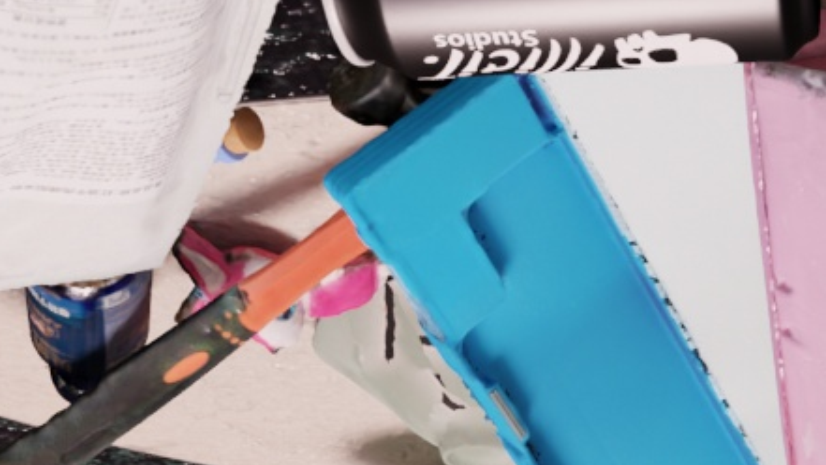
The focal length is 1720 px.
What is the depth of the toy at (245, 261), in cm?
80.7
